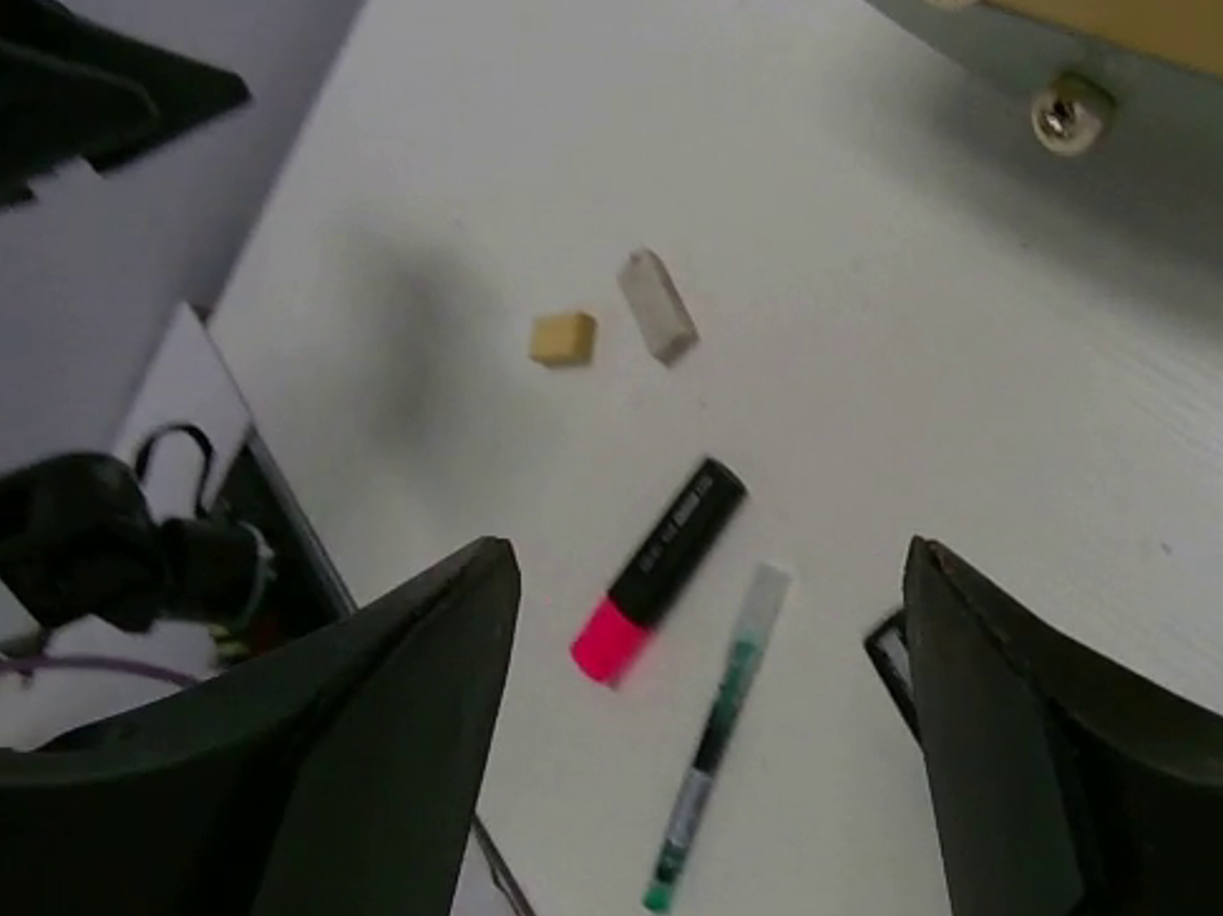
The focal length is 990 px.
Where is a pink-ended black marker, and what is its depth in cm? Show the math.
Position in the image: (642, 592)
Edges: (589, 672), (726, 470)
Span in the image = sqrt((726 - 589)**2 + (672 - 470)**2) = 244 px
Physical span ~ 10.4 cm
Depth = focal length * physical span / span in the image = 990 * 10.4 / 244 = 42.2 cm
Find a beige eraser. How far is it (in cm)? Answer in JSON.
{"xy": [665, 323], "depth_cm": 43.8}
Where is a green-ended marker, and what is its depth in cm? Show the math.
Position in the image: (756, 622)
Edges: (648, 910), (774, 570)
Span in the image = sqrt((774 - 648)**2 + (910 - 570)**2) = 363 px
Physical span ~ 14.2 cm
Depth = focal length * physical span / span in the image = 990 * 14.2 / 363 = 38.7 cm
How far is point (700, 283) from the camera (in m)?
0.442
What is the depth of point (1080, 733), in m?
0.078
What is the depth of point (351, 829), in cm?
8.8
